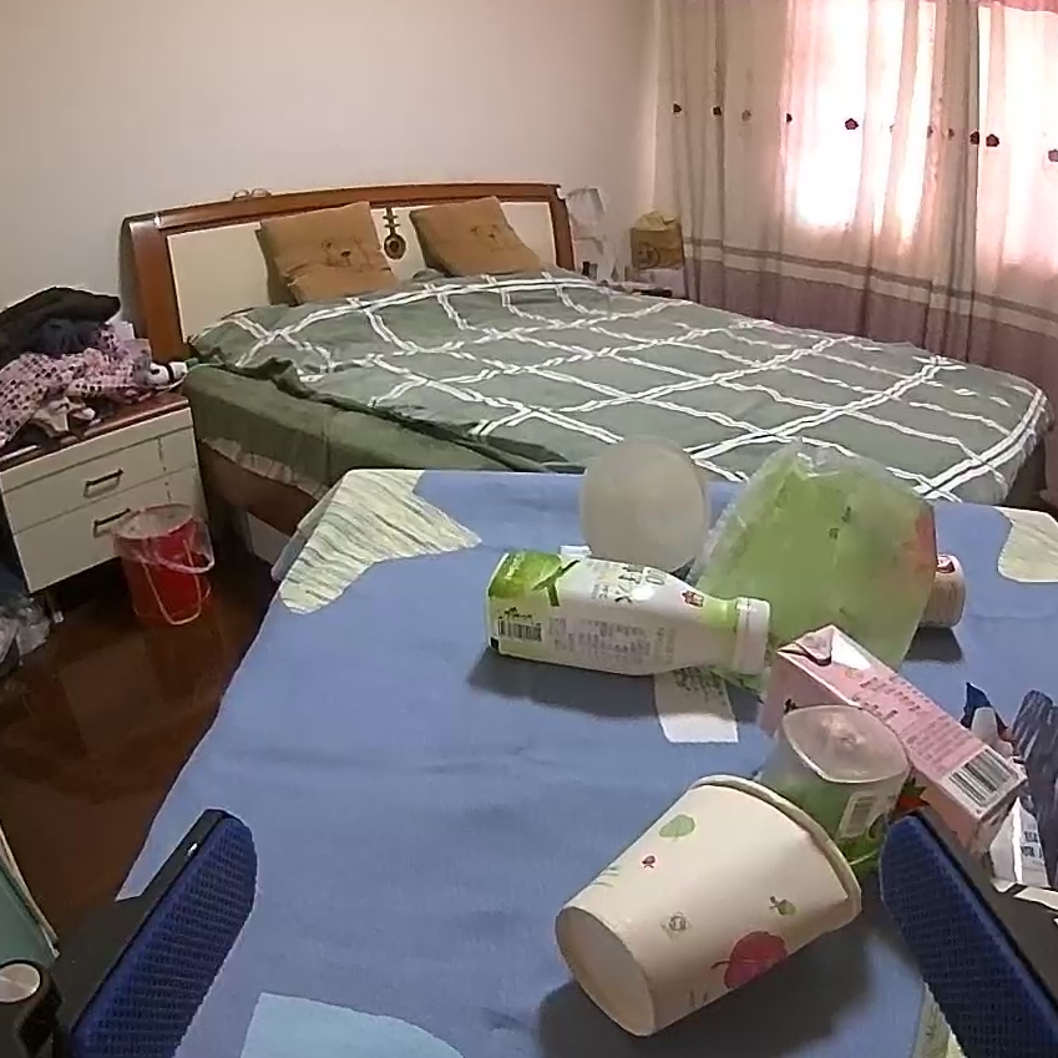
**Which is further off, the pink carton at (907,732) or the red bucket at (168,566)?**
the red bucket

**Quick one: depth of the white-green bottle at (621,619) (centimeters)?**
40.2 cm

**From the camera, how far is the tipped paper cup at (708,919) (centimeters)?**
22.8 cm

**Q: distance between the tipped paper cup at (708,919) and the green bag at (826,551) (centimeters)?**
25.2 cm

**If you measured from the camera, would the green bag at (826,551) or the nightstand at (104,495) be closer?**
the green bag

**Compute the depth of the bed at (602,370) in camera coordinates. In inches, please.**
72.1 in

